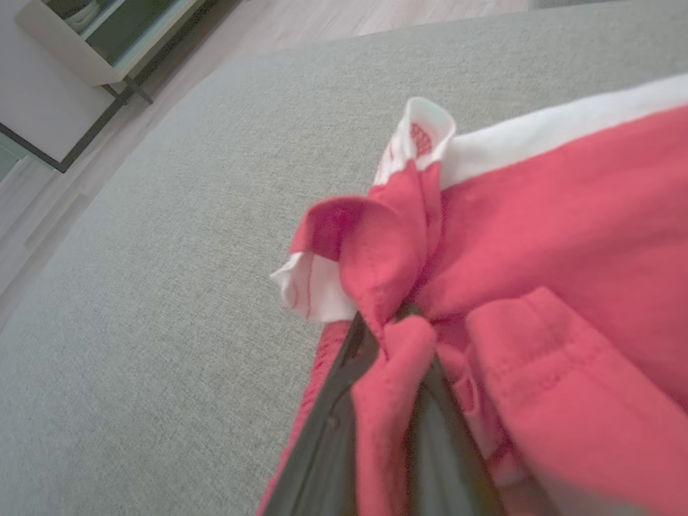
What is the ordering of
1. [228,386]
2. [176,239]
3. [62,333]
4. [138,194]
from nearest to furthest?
[228,386], [176,239], [62,333], [138,194]

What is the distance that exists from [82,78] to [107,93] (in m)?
0.118

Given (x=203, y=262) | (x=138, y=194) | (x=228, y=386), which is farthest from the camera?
(x=138, y=194)

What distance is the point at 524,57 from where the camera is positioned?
7.30 inches

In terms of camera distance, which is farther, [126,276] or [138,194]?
[138,194]

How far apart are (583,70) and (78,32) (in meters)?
2.235

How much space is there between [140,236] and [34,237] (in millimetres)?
1917

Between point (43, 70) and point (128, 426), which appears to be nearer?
point (128, 426)

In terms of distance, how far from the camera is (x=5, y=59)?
1698mm

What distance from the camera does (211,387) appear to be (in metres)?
0.176

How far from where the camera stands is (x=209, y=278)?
0.222m

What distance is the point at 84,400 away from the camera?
0.781 ft

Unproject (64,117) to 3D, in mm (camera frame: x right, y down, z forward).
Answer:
(-1387, -694, 1910)

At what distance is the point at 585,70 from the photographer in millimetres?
158

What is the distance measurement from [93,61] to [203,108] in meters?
1.789

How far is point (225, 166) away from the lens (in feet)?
0.953

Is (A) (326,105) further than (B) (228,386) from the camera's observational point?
Yes

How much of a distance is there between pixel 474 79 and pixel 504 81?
0.059ft

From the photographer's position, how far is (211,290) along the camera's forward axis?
21.5cm

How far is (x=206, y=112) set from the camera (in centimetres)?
39.4

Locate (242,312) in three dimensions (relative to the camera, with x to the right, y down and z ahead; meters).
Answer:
(-0.053, 0.029, 0.190)

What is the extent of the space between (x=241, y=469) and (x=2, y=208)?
2.957m

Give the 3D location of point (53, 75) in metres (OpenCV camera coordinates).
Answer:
(-1.368, -0.859, 1.816)
